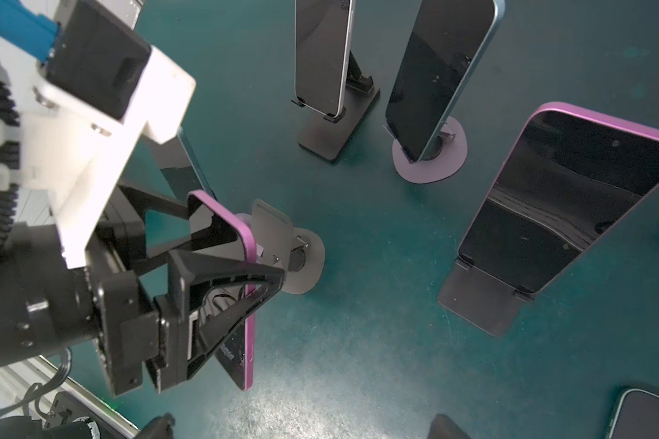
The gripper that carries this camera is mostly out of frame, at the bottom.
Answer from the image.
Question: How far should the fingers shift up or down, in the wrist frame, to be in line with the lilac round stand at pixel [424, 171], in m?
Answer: up by 0.012 m

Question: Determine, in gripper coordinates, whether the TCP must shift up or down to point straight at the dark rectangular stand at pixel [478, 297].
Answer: down

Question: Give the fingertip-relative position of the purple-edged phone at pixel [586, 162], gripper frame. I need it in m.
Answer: right by 0.167 m, up by 0.057 m, forward by 0.116 m

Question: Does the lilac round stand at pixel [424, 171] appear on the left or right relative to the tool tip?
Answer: right

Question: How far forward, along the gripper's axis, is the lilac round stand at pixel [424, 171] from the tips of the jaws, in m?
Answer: around 0.309 m

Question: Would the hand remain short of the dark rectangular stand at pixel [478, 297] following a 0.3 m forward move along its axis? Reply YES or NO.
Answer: NO

